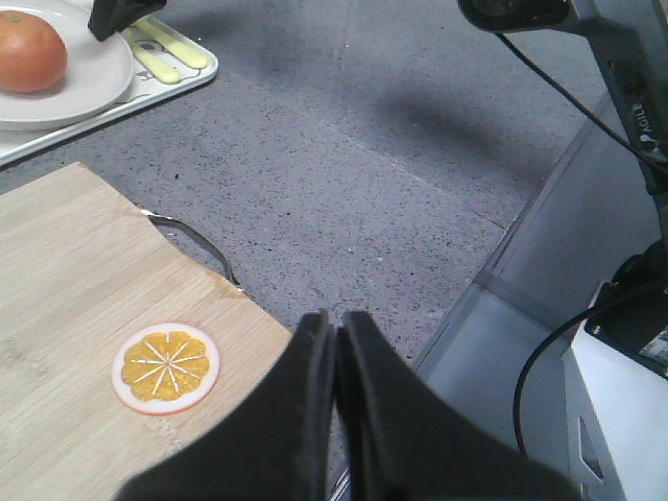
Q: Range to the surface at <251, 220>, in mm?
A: About 409 millimetres.
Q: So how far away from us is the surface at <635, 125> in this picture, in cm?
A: I'd say 39.1 centimetres.
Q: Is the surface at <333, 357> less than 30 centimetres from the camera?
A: yes
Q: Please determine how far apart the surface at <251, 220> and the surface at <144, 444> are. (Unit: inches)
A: Best guess: 7.4 inches.
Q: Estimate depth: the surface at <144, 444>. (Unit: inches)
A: Around 10.5 inches.
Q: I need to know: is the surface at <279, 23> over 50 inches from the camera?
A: no
